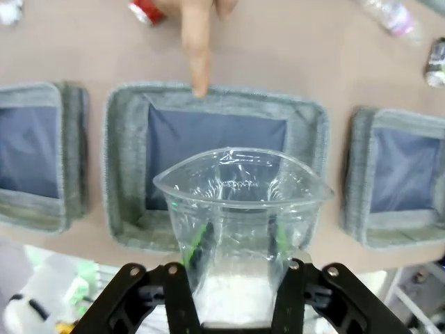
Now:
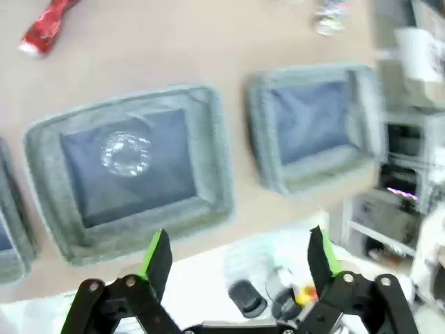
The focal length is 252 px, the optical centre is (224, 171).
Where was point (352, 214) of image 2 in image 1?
[400, 280]
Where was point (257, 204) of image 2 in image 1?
[327, 244]
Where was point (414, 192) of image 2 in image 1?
out of view
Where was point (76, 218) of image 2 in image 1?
[140, 195]
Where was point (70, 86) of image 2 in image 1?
[175, 62]
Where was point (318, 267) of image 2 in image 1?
on the gripper
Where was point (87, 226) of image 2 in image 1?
[149, 207]
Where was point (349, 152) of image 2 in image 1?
[430, 218]
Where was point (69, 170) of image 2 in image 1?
[148, 146]
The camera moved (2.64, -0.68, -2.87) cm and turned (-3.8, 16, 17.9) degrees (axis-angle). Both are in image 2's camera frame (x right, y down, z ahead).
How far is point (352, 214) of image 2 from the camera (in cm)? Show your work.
In image 1: (400, 280)
Lens distortion: too large to triangulate
Depth by eye ~ 195.5 cm
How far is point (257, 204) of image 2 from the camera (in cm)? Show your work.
In image 1: (327, 244)
Lens distortion: too large to triangulate
Depth by eye ~ 50.2 cm
